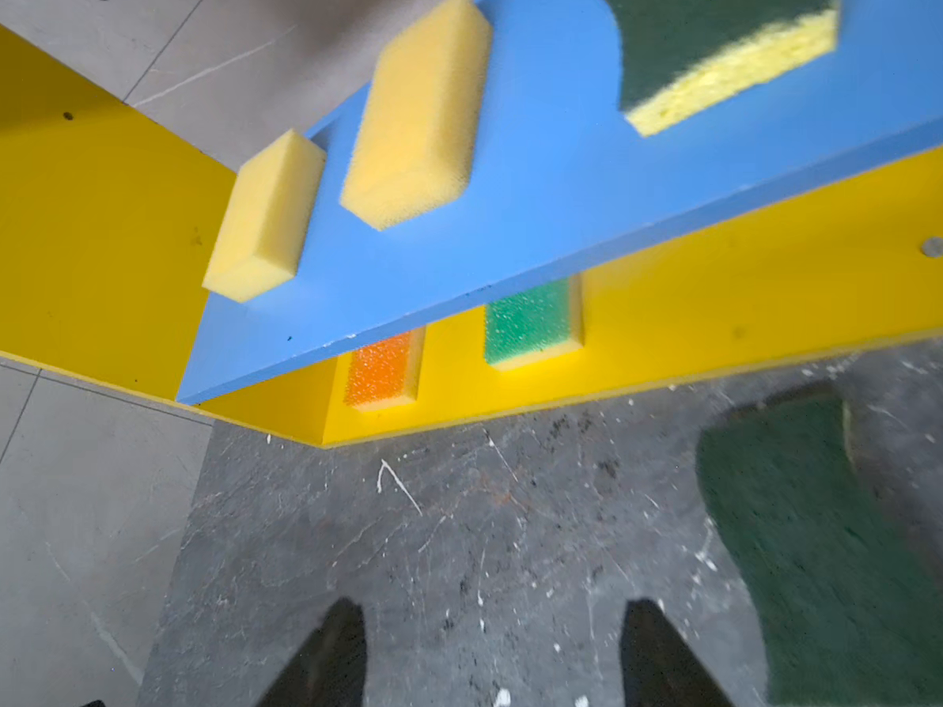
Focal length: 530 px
Along the gripper's own axes, the dark-green sponge seen at x=857, y=625 is offset from the fingertips by 14.2 centimetres right, 10.3 centimetres down and 7.0 centimetres forward.
The gripper's remaining advance to be level with the orange sponge seen at x=382, y=368 is 31.6 centimetres.
From the fingertips, the distance to the bright green sponge seen at x=535, y=319 comes to 26.3 centimetres.
